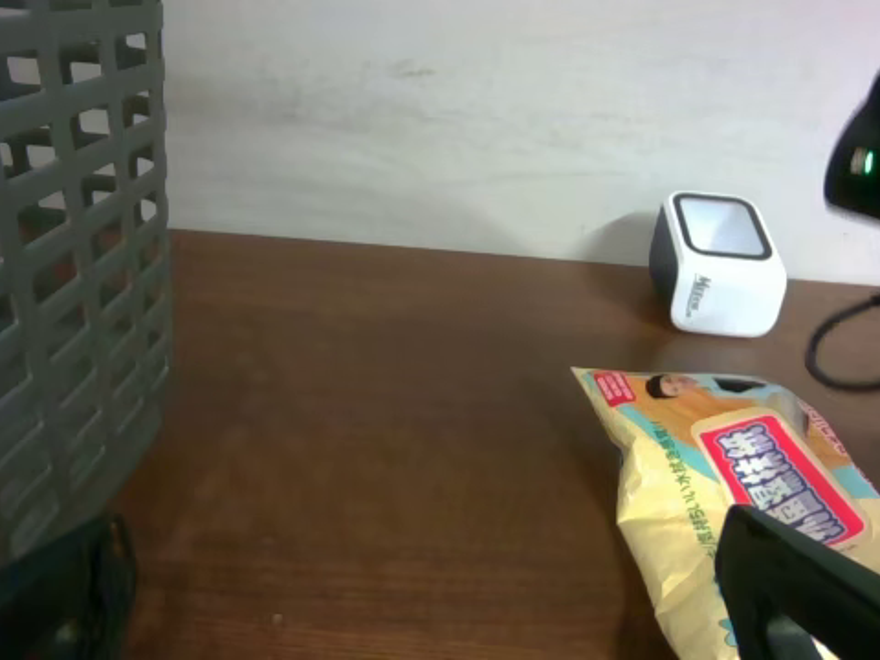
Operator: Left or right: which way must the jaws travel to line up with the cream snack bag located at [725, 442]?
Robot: Right.
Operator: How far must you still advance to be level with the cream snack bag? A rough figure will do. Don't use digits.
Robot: Seven inches.
